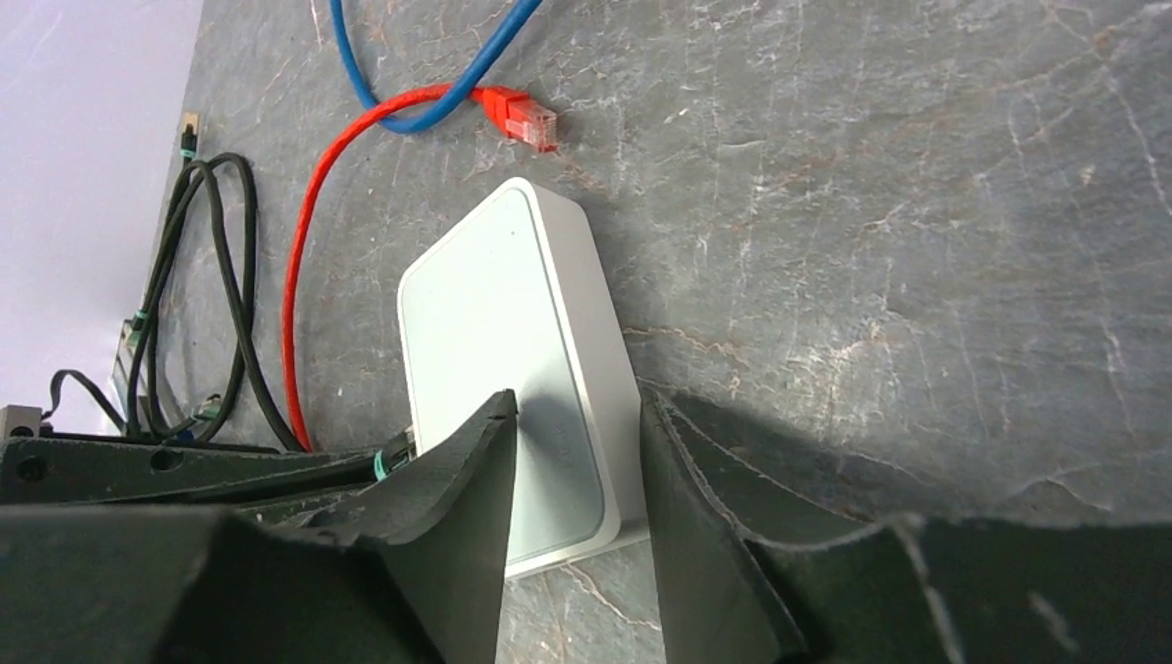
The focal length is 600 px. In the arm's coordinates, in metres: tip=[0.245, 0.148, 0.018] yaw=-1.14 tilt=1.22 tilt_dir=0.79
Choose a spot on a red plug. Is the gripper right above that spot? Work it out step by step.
Red plug: pixel (523, 118)
Going straight down, the gripper lands at: (578, 402)
Gap right in the picture ~ -0.030 m
Gap up in the picture ~ 0.093 m
Picture right, in the arm's axes = (cos(yaw), sin(yaw)) = (cos(-1.14), sin(-1.14)) = (0.418, -0.909)
Picture up, in the arm's axes = (-sin(yaw), cos(yaw)) = (0.909, 0.418)
Move = gap right * picture right + gap up * picture up = -0.030 * (0.418, -0.909) + 0.093 * (0.909, 0.418) = (0.072, 0.066) m
New position = tip + move = (0.245, 0.148) + (0.072, 0.066) = (0.317, 0.214) m
Distance to move = sqrt(0.072**2 + 0.066**2) = 0.098 m
Lined up (within 0.02 m)? 0.098 >= 0.02, so no
